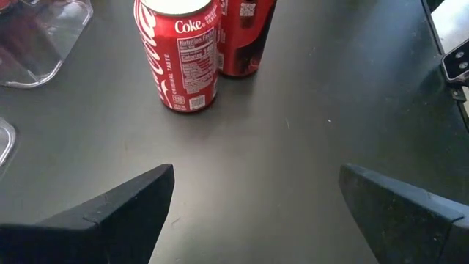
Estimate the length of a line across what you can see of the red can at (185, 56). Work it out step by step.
True span ≈ 5.7 cm
Edges: (147, 56), (216, 56)
Span in pixels = 216 − 147 = 69 px
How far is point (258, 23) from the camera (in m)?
0.223
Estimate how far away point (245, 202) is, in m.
0.226
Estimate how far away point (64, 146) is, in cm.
23.0
